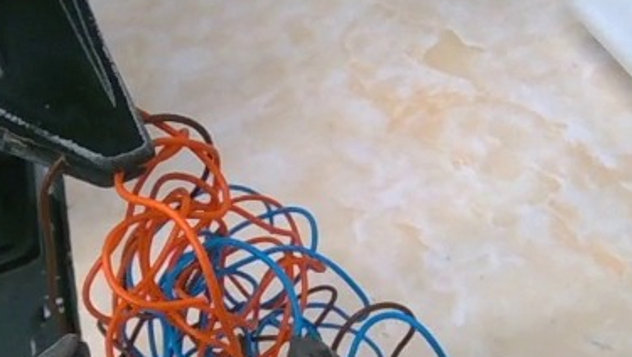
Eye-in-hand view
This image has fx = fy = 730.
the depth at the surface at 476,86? 42.1 centimetres.
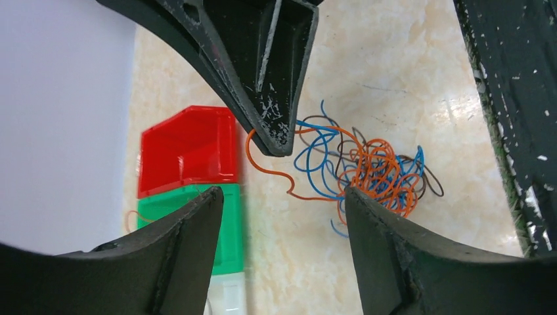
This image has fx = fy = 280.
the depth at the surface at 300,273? 35.9 centimetres.
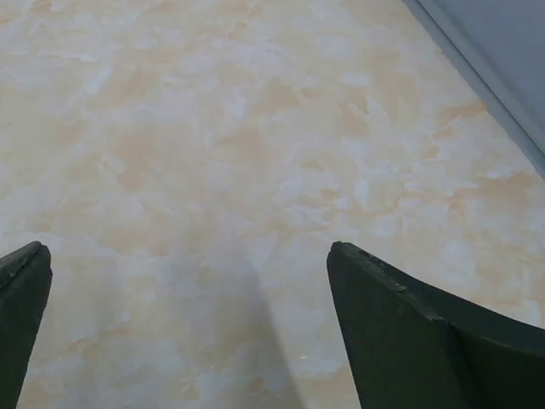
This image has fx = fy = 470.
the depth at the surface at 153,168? 23.8 centimetres.
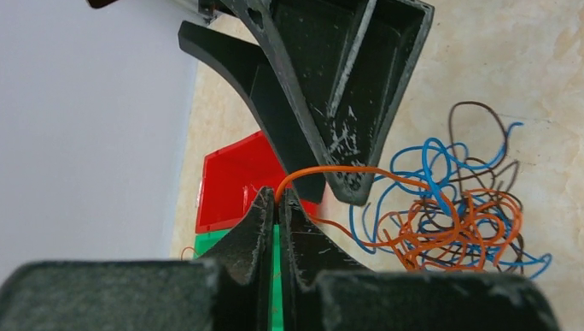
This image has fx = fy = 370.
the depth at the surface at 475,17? 39.4 centimetres.
